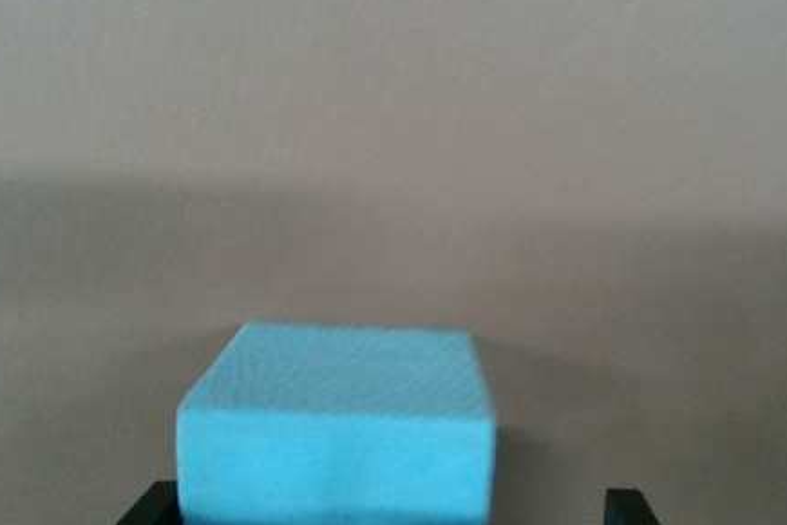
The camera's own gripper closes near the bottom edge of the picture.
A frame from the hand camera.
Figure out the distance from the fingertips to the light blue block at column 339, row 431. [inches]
The light blue block at column 339, row 431 is 2.0 in away.
